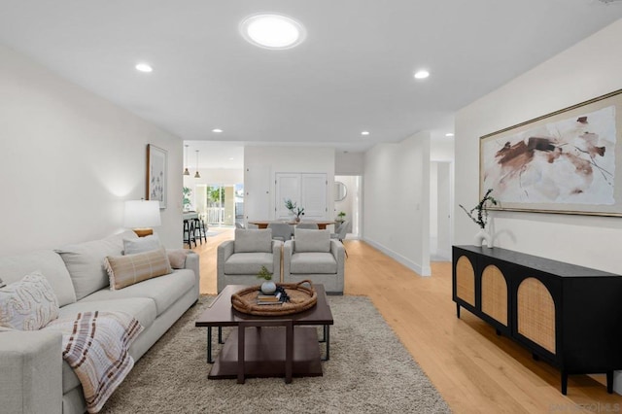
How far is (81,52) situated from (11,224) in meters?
1.48

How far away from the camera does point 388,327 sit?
3193mm

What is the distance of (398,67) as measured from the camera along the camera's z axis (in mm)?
2828

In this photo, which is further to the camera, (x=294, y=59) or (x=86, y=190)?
(x=86, y=190)

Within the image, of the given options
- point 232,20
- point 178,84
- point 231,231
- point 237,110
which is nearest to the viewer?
point 232,20

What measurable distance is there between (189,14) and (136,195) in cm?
328

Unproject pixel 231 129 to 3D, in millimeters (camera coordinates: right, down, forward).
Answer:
(-1315, -1283, 5406)

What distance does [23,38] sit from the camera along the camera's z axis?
2.38m

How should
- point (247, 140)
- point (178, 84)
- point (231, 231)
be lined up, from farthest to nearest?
point (231, 231) → point (247, 140) → point (178, 84)

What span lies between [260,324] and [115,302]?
45.4 inches

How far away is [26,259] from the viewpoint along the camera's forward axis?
7.61 feet

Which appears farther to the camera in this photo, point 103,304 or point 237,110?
point 237,110

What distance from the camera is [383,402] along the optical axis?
201cm

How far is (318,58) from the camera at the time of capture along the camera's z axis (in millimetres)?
2666

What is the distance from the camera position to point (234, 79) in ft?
10.3

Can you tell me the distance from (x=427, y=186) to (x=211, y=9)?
173 inches

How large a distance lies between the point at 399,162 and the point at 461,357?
4.52m

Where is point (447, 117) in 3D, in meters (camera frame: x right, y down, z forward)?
(1.88, -1.24, 4.49)

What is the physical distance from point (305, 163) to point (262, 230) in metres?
4.08

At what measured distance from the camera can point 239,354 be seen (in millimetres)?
2158

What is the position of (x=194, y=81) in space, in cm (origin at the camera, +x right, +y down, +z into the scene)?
(-114, -124, 320)

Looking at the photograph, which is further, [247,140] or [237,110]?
[247,140]

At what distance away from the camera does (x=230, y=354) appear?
2.51m
